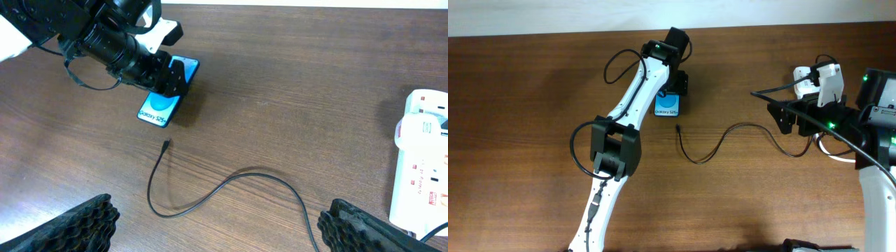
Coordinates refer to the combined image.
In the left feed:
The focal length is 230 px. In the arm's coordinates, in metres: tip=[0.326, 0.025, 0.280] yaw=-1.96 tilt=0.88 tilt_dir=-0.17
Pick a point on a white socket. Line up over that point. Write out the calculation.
White socket: pixel (423, 167)
Where the gripper would land: (269, 223)
Gap right in the picture ≈ 0.212 m
Gap up in the picture ≈ 0.069 m
Picture right, in the arm's axes = (cos(yaw), sin(yaw)) = (cos(-1.96), sin(-1.96)) = (-0.379, -0.925)
Picture up, in the arm's axes = (-sin(yaw), cos(yaw)) = (0.925, -0.379)
Move = gap right × picture right + gap up × picture up = 0.212 × (-0.379, -0.925) + 0.069 × (0.925, -0.379) = (-0.017, -0.222) m
Target = tip + move = (0.326, 0.025) + (-0.017, -0.222) = (0.309, -0.197) m
Distance to move = √((-0.017)² + (-0.222)²) = 0.223 m
Lined up to begin with (within 0.02 m)? 0.223 ≥ 0.02, so no
